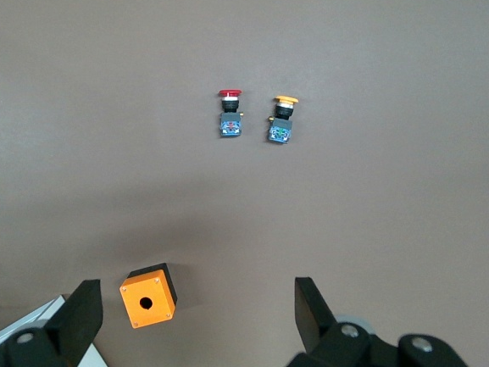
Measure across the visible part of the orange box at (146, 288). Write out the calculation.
True size ≈ 9.4 cm
Endpoints: (141, 270), (157, 322)
Size in pixels = √((157 - 141)² + (322 - 270)²) = 54 px
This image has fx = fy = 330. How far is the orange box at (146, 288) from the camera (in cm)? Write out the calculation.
Depth = focal length × true size / size in pixels = 330 × 9.4 / 54 = 57.4 cm
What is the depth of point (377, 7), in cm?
54.8
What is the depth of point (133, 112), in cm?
57.9
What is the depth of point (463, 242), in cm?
58.6
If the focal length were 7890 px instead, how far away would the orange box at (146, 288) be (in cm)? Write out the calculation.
Depth = focal length × true size / size in pixels = 7890 × 9.4 / 54 = 1373.4 cm
